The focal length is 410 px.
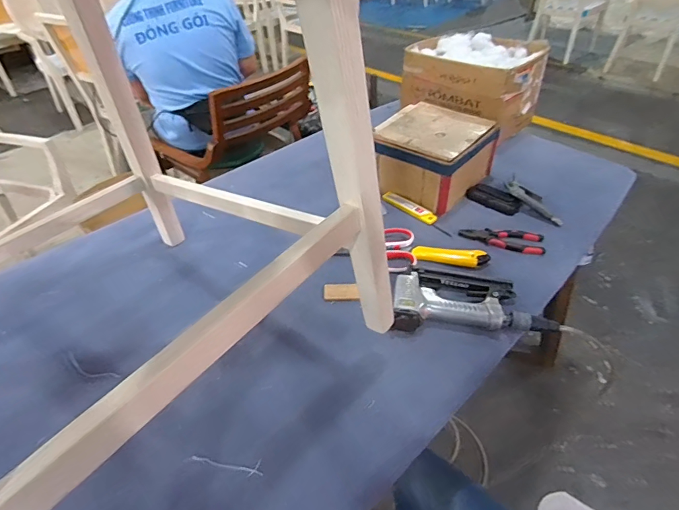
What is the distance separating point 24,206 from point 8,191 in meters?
0.121

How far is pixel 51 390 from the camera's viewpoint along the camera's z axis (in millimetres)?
587

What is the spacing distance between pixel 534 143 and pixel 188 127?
1250 millimetres

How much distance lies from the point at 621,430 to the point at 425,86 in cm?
118.8

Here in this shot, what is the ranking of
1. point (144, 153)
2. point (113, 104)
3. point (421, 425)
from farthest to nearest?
point (144, 153) → point (113, 104) → point (421, 425)

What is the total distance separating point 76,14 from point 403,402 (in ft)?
2.284

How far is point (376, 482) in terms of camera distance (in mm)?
495

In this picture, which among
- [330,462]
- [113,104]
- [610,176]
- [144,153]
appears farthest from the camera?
[610,176]

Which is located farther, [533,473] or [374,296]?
[533,473]

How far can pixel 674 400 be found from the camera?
4.425ft

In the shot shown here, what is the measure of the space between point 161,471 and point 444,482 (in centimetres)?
45.2

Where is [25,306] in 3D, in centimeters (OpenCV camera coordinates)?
(-53.9, 8.9, 70.9)

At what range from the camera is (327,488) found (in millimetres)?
490

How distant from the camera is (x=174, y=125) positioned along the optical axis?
159.4 cm

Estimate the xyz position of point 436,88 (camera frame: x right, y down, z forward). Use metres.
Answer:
(0.251, -0.430, 1.071)

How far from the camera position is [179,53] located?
59.13 inches

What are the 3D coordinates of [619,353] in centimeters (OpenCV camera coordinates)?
(100.6, 35.5, 148.8)

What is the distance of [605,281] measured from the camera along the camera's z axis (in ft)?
5.595

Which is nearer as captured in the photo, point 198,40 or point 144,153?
point 144,153

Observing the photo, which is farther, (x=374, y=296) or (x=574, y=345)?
(x=574, y=345)

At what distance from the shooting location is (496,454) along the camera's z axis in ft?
4.034

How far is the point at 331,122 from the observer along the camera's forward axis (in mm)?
406

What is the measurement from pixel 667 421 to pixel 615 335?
33.4 cm
